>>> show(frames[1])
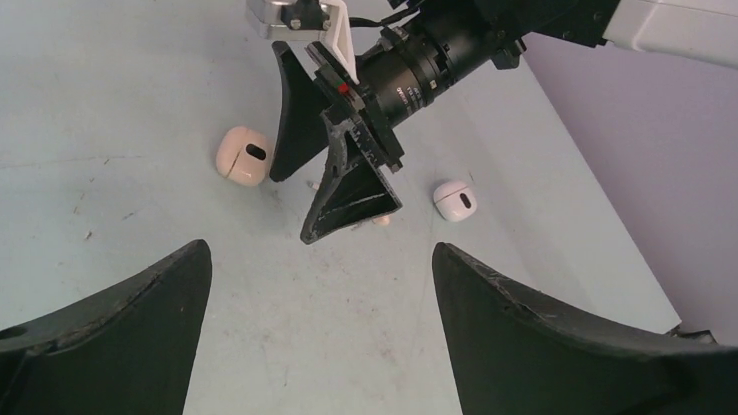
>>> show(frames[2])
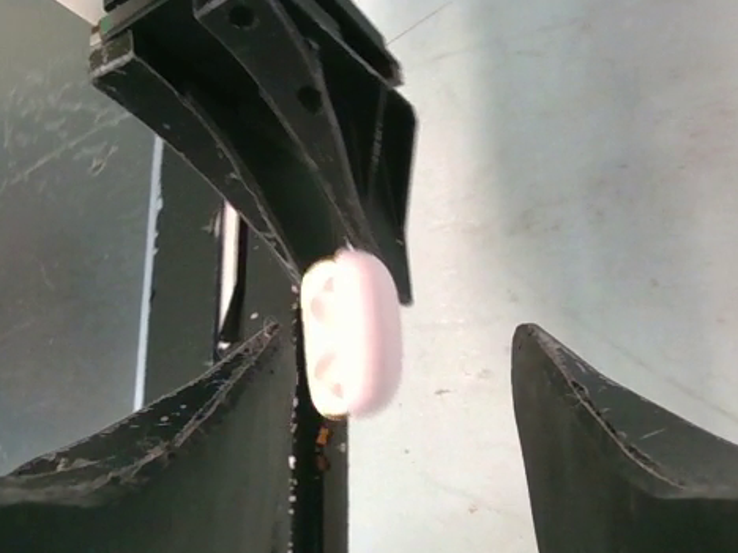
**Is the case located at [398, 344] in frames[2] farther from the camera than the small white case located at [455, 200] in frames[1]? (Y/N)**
N.

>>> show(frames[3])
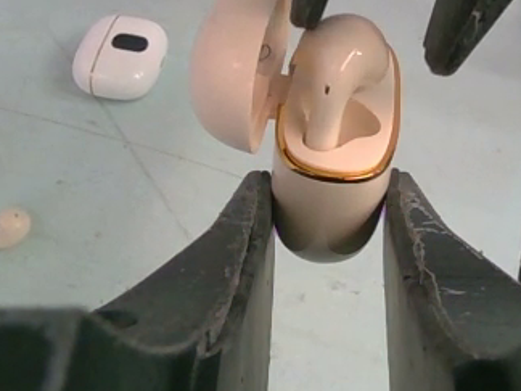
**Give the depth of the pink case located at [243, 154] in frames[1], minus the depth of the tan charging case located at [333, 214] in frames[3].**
240 mm.

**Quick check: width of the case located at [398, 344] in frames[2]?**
~33 mm.

